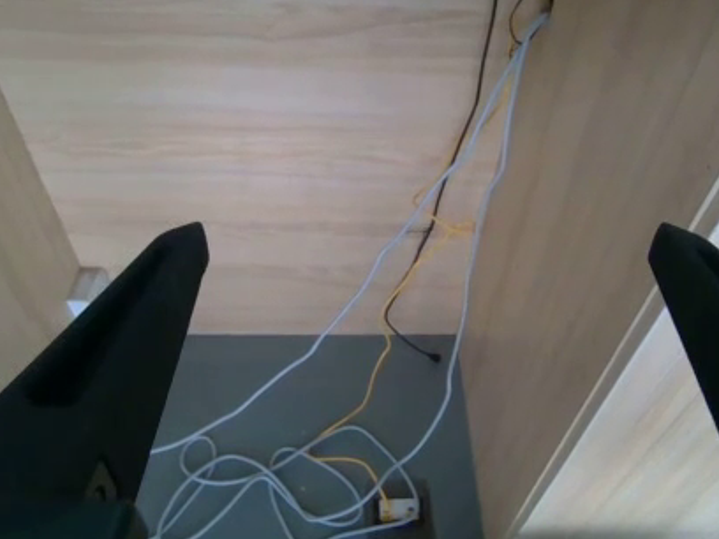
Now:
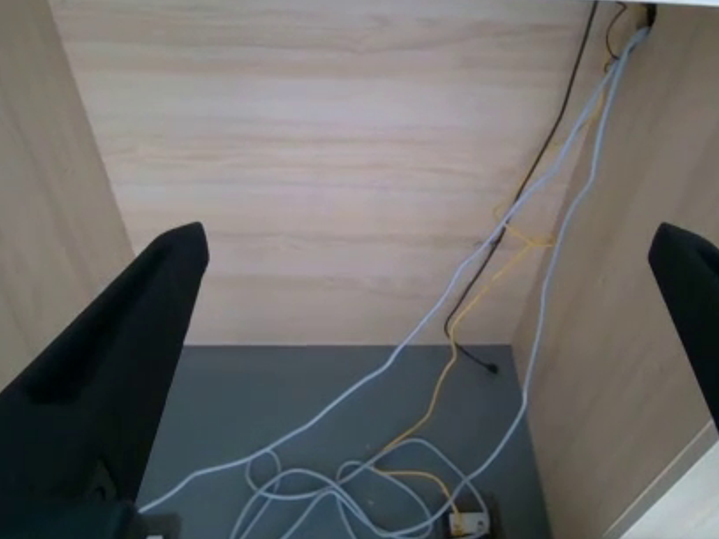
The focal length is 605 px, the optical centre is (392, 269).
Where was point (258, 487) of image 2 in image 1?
[191, 472]
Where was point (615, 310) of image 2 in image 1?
[524, 296]
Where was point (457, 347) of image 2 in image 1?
[395, 336]
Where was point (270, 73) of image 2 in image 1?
[183, 60]
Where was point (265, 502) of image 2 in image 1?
[197, 488]
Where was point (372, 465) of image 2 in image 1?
[306, 452]
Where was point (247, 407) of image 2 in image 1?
[187, 394]
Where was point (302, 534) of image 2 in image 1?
[231, 519]
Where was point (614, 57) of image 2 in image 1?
[517, 42]
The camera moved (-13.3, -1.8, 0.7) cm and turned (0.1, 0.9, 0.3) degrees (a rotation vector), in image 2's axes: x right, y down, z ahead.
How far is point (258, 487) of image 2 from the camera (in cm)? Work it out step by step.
In image 1: (191, 472)
Lens distortion: small
Corrected for the turn = (191, 472) rotated by (-0.1, -0.9, -0.3) degrees = (181, 475)
Parallax in x = 181 − 258 = -77 px
Pixels from centre = 181 − 392 = -211 px
Depth = (focal length × move right − pixels from centre × move ahead) ÷ parallax = (605 × (-13.3) − (-211) × 0.7) ÷ (-77) = (-8046.5 − (-147.7)) ÷ (-77) = -7898.8 ÷ (-77) = 102.6 cm
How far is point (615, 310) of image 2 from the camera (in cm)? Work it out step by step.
In image 1: (524, 296)
Lens distortion: small
Corrected for the turn = (524, 296) rotated by (-0.1, -0.9, -0.3) degrees = (514, 296)
Parallax in x = 514 − 615 = -101 px
Pixels from centre = 514 − 392 = 122 px
Depth = (focal length × move right − pixels from centre × move ahead) ÷ parallax = (605 × (-13.3) − 122 × 0.7) ÷ (-101) = (-8046.5 − 85.4) ÷ (-101) = -8131.9 ÷ (-101) = 80.5 cm
